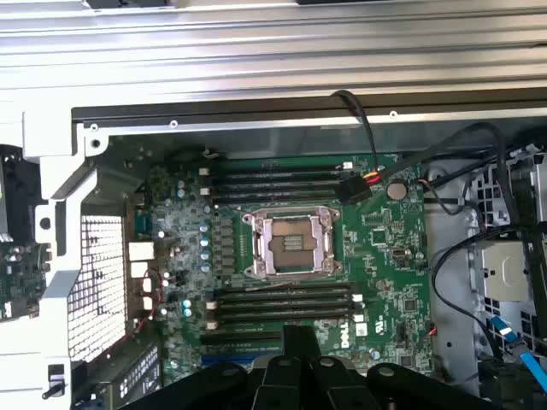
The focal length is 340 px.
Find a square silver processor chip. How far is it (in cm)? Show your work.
Pixel: (293, 248)
Endpoints: (253, 244), (331, 242)
Size in pixels = √((331 - 253)² + (244 - 242)²) = 78 px
Physical size ≈ 8.3 cm
Distance from the camera = focal length · physical size / size in pixels = 340 · 8.3 / 78 = 36.2 cm
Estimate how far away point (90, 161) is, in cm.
21.9
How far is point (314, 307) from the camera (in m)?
0.35
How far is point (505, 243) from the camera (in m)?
0.28
